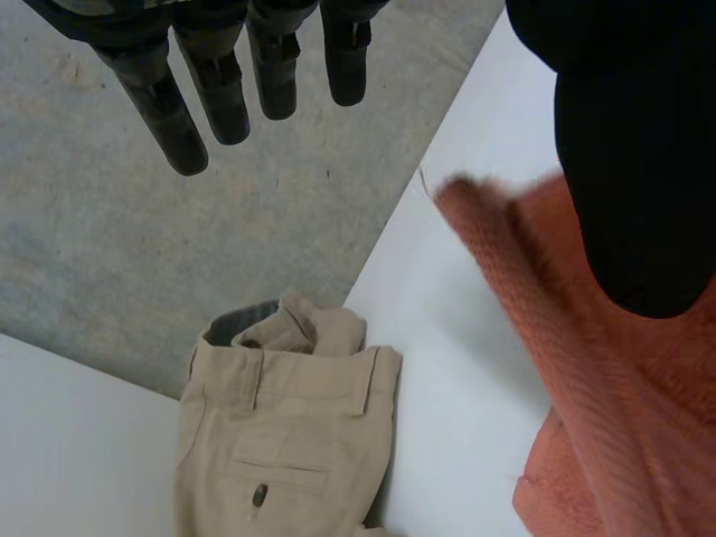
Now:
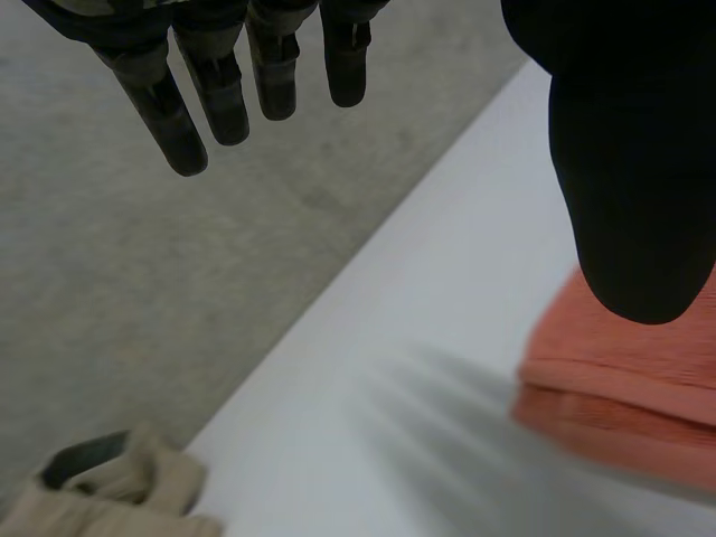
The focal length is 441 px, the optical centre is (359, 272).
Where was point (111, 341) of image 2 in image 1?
[237, 217]
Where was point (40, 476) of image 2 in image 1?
[206, 336]
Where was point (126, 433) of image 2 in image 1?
[277, 301]
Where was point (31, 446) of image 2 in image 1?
[199, 331]
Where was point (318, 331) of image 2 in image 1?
[452, 149]
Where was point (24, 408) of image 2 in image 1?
[181, 297]
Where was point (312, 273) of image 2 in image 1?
[428, 96]
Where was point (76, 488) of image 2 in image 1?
[242, 344]
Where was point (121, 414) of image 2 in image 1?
[267, 289]
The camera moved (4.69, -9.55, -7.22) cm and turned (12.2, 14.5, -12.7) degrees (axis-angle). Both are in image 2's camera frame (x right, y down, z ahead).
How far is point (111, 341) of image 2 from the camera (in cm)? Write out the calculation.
Same point in image 1: (237, 217)
Lens distortion: small
Corrected for the turn = (237, 217) rotated by (-12.2, -14.5, 12.7) degrees = (114, 269)
Disparity in y = 269 − 341 = -72 px
Pixels from centre = 269 − 272 = -3 px
Depth = (focal length × move down − pixels from centre × move ahead) ÷ disparity = (441 × (-9.55) − (-3) × (-7.22)) ÷ (-72) = (-4211.55 − 21.66) ÷ (-72) = -4233.21 ÷ (-72) = 58.8 cm
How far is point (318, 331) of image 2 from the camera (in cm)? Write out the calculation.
Same point in image 1: (452, 149)
Lens distortion: small
Corrected for the turn = (452, 149) rotated by (-12.2, -14.5, 12.7) degrees = (352, 257)
Disparity in y = 257 − 331 = -74 px
Pixels from centre = 257 − 272 = -15 px
Depth = (focal length × move down − pixels from centre × move ahead) ÷ disparity = (441 × (-9.55) − (-15) × (-7.22)) ÷ (-74) = (-4211.55 − 108.3) ÷ (-74) = -4319.85 ÷ (-74) = 58.4 cm
